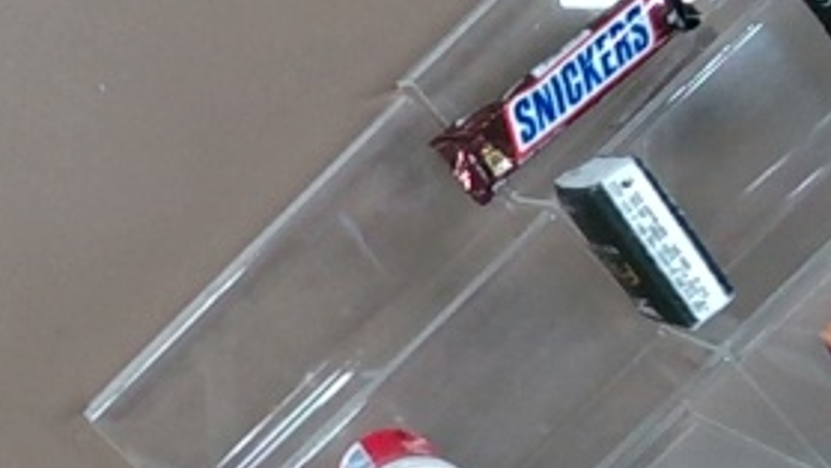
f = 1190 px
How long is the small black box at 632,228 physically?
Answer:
approx. 7.6 cm
